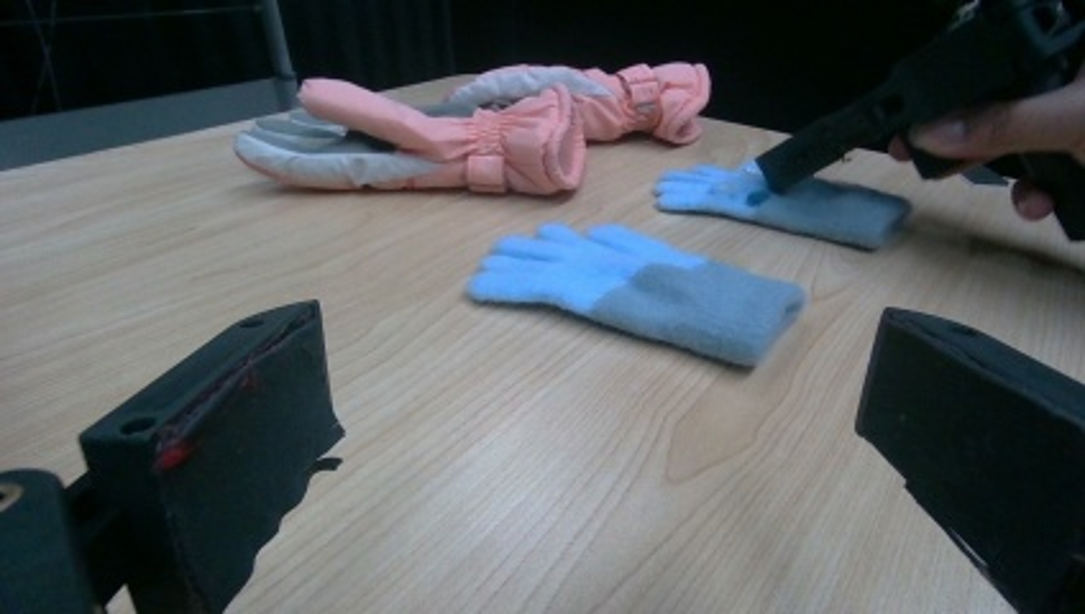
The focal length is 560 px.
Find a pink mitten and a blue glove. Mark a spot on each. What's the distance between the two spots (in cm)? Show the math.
Pink mitten: pixel (646, 98), depth: about 40.3 cm
Blue glove: pixel (835, 211), depth: about 29.3 cm
Gap in the image plane: about 12.9 cm
Depth gap = 40.3 - 29.3 = 11.0 cm
Straight-line distance = sqrt(gap in the image plane^2 + depth gap^2) = sqrt(12.9^2 + 11.0^2) = 17.0 cm
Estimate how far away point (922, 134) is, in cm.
24.9
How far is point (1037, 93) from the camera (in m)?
0.226
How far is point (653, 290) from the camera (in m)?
0.222
